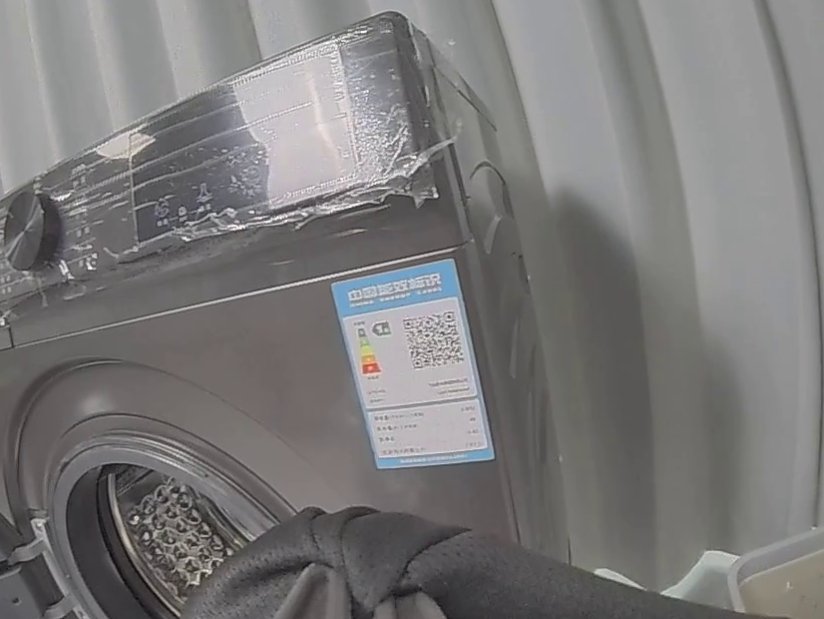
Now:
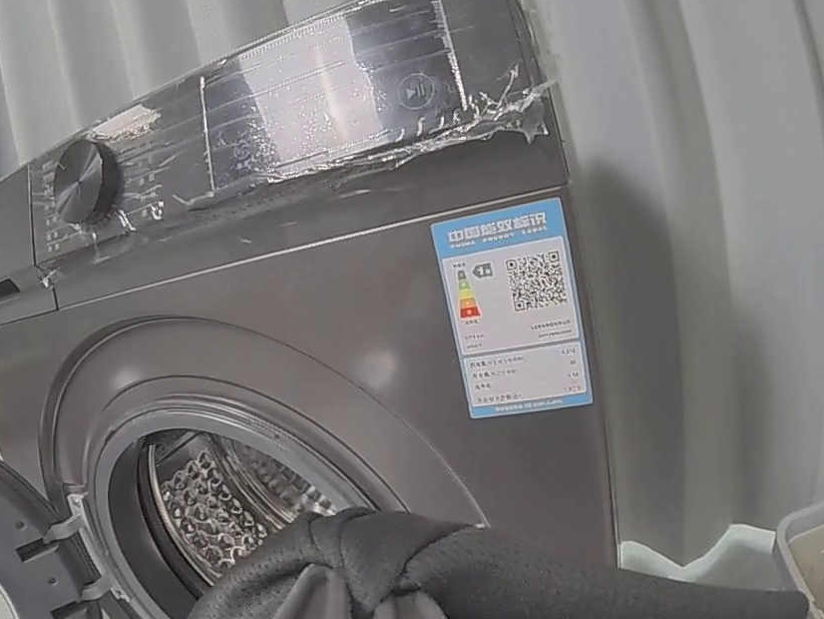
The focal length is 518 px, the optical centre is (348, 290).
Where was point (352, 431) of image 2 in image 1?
[274, 474]
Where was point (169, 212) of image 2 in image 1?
[101, 263]
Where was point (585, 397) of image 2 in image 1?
[486, 453]
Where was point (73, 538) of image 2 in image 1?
[36, 560]
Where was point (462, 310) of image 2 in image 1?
[364, 367]
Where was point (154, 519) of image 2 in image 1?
[114, 543]
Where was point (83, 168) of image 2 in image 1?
[27, 218]
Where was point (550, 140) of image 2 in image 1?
[442, 202]
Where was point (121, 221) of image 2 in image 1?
[61, 269]
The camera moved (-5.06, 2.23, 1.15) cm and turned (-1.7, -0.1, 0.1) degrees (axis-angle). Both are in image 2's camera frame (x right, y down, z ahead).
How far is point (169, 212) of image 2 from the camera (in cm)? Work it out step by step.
Same point in image 1: (101, 263)
Lens distortion: too large to triangulate
Depth ≈ 31.5 cm
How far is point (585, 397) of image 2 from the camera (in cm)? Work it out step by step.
Same point in image 1: (486, 453)
Lens distortion: too large to triangulate
Depth ≈ 25.7 cm
